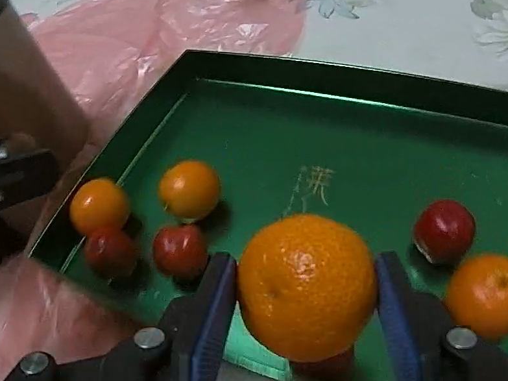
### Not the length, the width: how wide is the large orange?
0.040 m.

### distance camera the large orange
0.099 m.

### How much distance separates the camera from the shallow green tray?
0.303 m.

